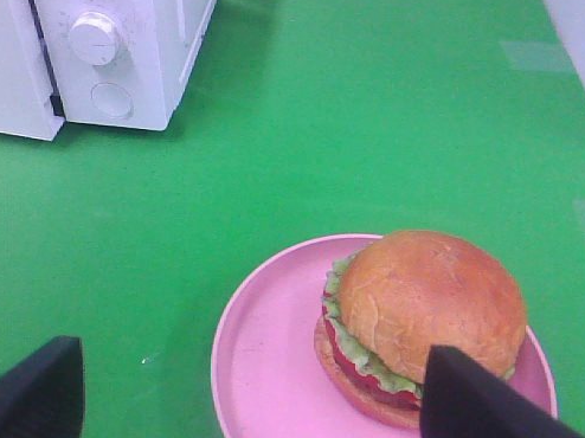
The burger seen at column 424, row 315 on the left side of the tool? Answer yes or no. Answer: no
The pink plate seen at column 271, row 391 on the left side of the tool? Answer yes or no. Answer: no
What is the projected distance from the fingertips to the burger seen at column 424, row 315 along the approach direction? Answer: 173 millimeters
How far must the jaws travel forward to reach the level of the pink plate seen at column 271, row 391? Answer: 215 millimeters
